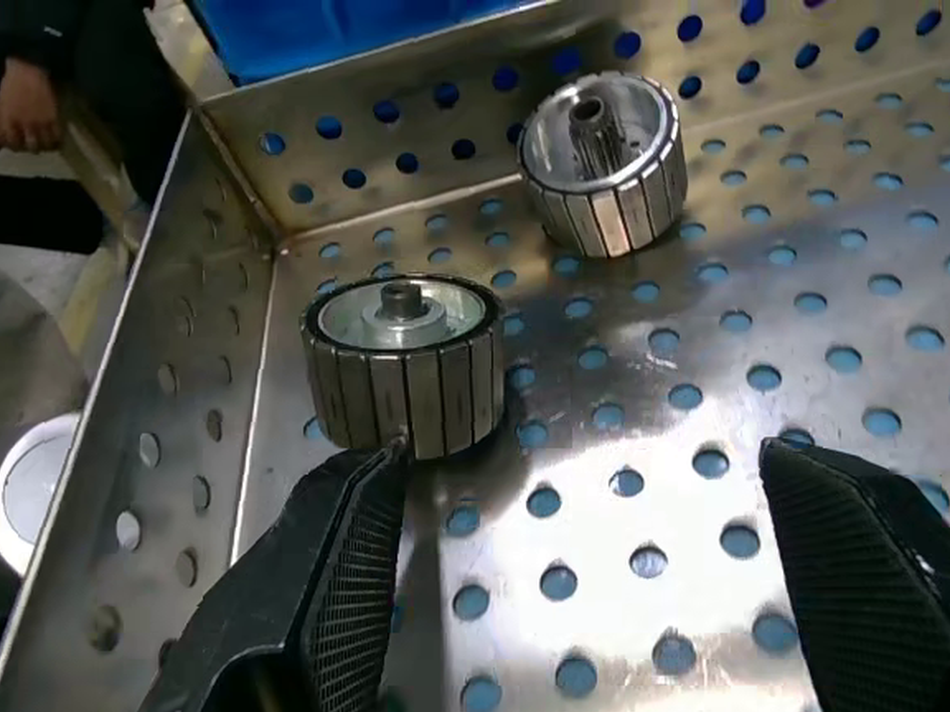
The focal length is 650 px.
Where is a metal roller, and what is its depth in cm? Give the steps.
Location: (602, 152)
Opposite edges: (589, 76), (616, 254)
Apparent size = √((616 − 589)² + (254 − 76)²) = 180 px
Physical size ≈ 4.1 cm
Depth = focal length × physical size ÷ apparent size = 650 × 4.1 ÷ 180 = 14.8 cm
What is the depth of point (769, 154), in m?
0.160
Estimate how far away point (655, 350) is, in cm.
13.3
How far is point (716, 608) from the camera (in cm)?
10.1
